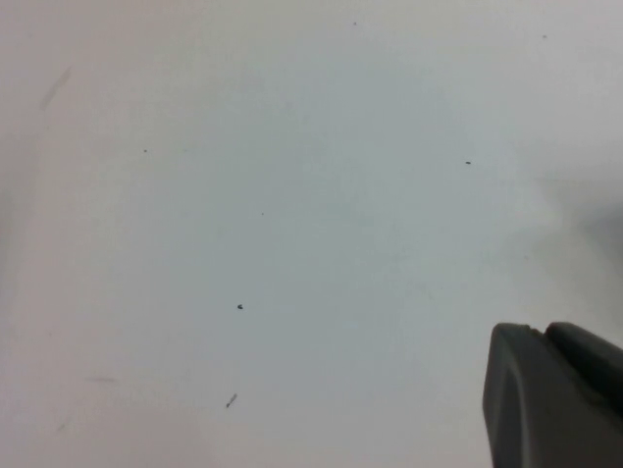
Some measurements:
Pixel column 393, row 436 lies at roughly 10 in from the camera.
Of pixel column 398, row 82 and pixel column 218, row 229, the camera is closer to pixel column 218, row 229.
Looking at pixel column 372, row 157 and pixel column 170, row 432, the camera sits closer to pixel column 170, row 432.
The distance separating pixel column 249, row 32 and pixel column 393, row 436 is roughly 14 in.
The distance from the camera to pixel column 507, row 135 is 15 in.
